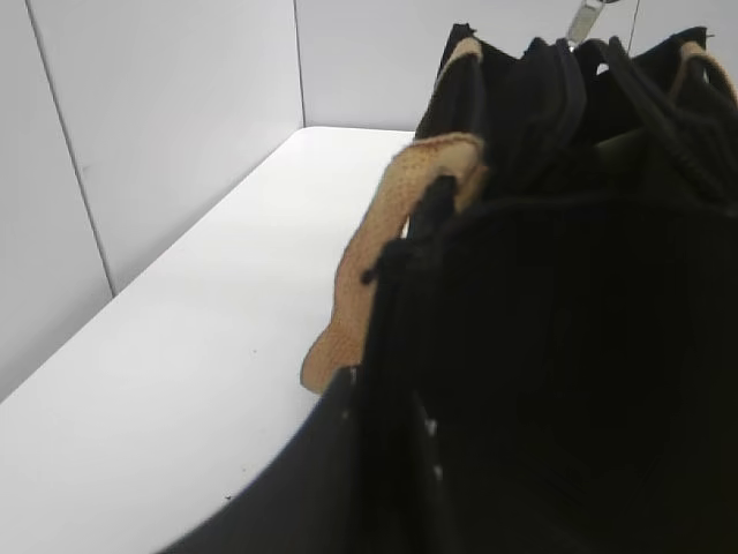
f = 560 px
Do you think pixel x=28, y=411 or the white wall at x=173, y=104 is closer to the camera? pixel x=28, y=411
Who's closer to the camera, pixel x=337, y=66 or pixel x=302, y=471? pixel x=302, y=471
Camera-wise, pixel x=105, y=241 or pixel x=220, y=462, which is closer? pixel x=220, y=462
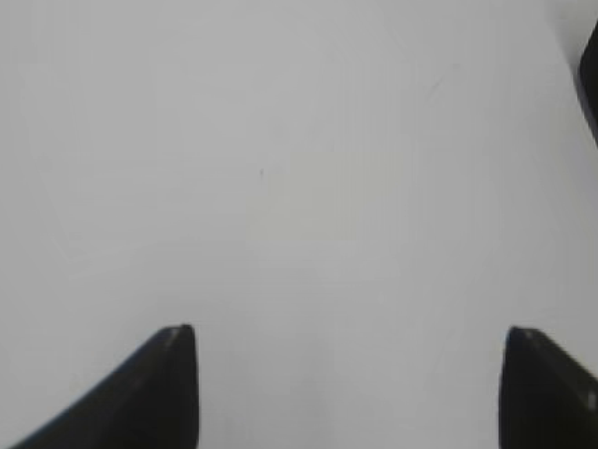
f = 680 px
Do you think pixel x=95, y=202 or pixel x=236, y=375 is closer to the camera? pixel x=236, y=375
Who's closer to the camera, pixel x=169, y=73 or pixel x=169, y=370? pixel x=169, y=370
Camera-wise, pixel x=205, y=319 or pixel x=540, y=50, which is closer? pixel x=205, y=319
